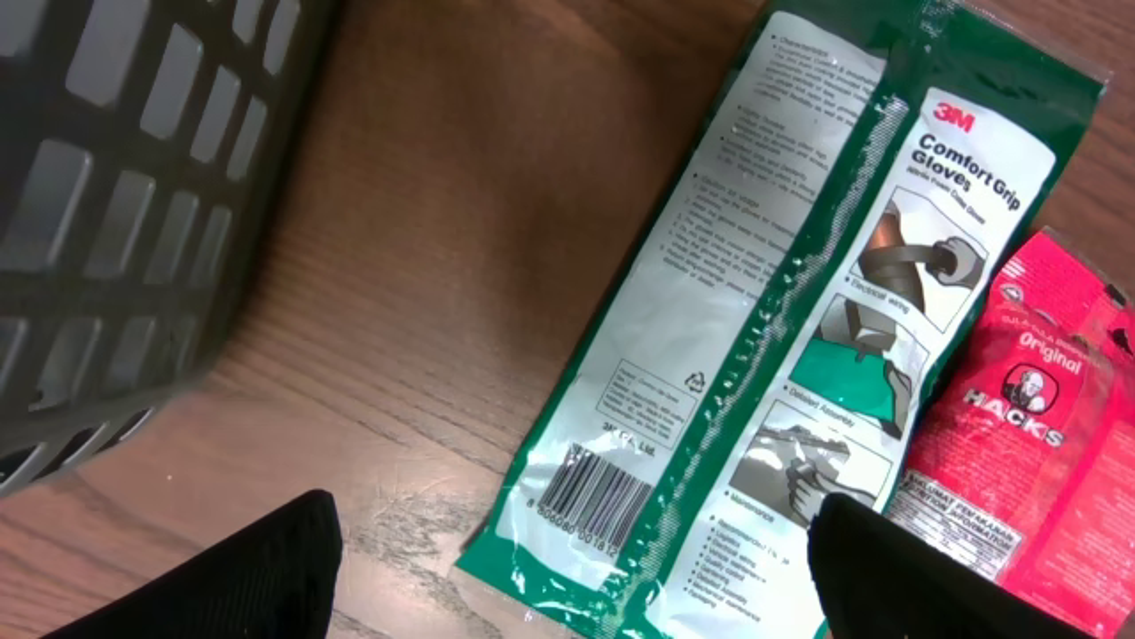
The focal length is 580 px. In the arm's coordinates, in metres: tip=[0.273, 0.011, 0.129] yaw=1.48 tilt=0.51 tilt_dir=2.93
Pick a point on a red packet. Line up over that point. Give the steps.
Red packet: pixel (1040, 409)
Where the gripper would land: (545, 422)
Offset right in the picture ≈ 0.182 m
Offset up in the picture ≈ 0.009 m
Picture right, in the arm's axes = (cos(yaw), sin(yaw)) = (cos(1.48), sin(1.48)) = (0.091, 0.996)
Picture up, in the arm's axes = (-sin(yaw), cos(yaw)) = (-0.996, 0.091)
Move = offset right × picture right + offset up × picture up = 0.182 × (0.091, 0.996) + 0.009 × (-0.996, 0.091) = (0.008, 0.182) m
Target = tip + move = (0.273, 0.011) + (0.008, 0.182) = (0.281, 0.193) m
Distance to move = √(0.008² + 0.182²) = 0.182 m
Lined up already (within 0.02 m)? 0.182 ≥ 0.02, so no
